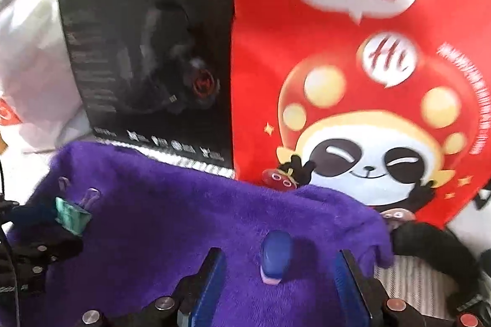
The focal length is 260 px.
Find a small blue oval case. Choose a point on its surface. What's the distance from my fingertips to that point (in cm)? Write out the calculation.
Where the fingertips would meet: pixel (282, 259), depth ~ 12.9 cm
Small blue oval case: pixel (278, 243), depth ~ 18.0 cm
Forward = object depth - fingertip depth = 18.0 - 12.9 = 5.1 cm
Right of the fingertips ~ -0.3 cm
Down from the fingertips ~ 0.3 cm
Straight-line distance = sqrt(forward**2 + right**2 + down**2) = sqrt(5.1**2 + (-0.3)**2 + 0.3**2) = 5.1 cm
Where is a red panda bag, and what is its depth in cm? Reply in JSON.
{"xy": [399, 46], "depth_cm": 12.4}
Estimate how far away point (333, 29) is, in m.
0.128
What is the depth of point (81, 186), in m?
0.216
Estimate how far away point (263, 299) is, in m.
0.183
